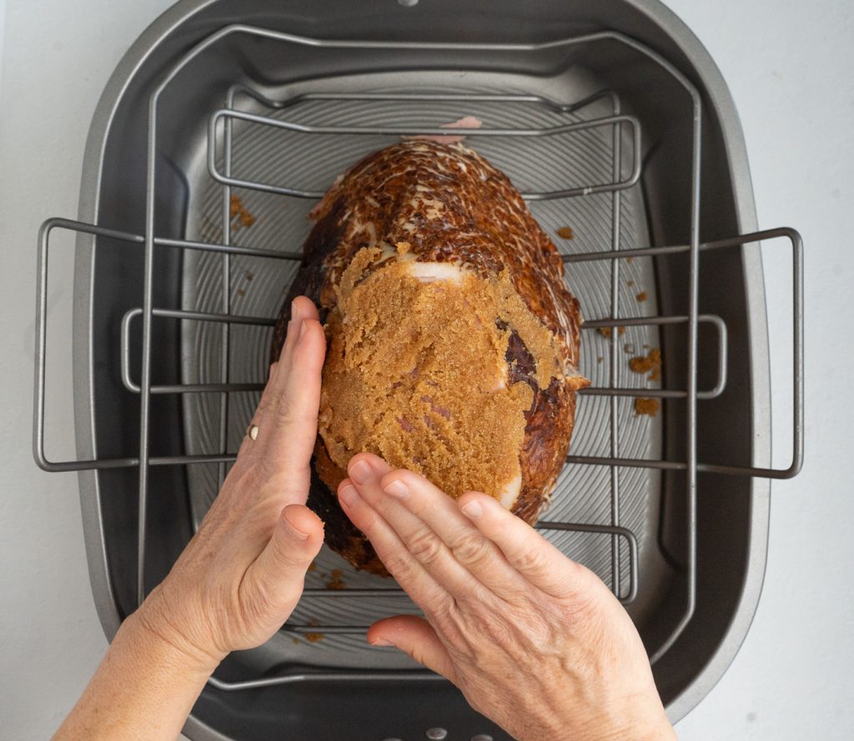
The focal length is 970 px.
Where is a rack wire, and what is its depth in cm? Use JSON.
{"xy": [565, 192], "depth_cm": 51.0}
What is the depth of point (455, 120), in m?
0.549
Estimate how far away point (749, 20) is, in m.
0.541
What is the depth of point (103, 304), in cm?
48.3
